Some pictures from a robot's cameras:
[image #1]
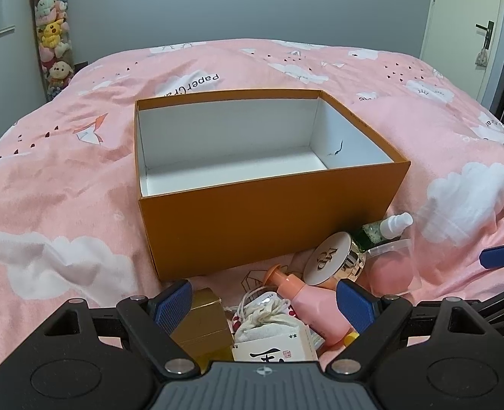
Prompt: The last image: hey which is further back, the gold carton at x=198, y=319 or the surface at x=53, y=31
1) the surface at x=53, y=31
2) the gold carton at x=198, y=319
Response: 1

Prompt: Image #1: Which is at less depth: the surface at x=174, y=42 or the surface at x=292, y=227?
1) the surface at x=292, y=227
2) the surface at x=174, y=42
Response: 1

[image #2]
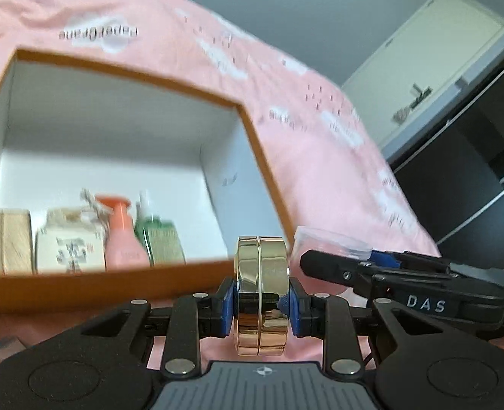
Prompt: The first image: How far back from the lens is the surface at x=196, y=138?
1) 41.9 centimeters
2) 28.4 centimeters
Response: 1

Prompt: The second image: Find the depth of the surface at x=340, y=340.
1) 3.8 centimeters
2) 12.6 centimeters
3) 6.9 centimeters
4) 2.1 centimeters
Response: 3

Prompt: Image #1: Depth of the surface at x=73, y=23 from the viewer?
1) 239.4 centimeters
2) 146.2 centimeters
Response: 2

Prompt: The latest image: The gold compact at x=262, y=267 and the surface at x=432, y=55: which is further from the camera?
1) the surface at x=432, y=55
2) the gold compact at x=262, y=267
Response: 1

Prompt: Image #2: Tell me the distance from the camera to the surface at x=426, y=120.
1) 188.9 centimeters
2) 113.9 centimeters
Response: 1

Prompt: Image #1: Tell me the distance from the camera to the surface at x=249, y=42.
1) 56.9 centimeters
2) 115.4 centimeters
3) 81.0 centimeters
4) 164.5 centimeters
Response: 2

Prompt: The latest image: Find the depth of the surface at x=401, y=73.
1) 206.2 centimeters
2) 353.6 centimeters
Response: 1

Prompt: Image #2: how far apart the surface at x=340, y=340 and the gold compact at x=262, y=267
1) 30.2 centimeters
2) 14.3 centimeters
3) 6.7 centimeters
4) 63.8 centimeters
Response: 3

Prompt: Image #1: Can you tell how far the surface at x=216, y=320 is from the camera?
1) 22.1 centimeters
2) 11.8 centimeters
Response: 1

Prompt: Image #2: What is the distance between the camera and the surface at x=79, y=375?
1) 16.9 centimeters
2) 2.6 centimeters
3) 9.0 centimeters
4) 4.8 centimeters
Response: 4

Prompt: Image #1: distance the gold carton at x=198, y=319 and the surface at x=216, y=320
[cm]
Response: 1.5 centimeters

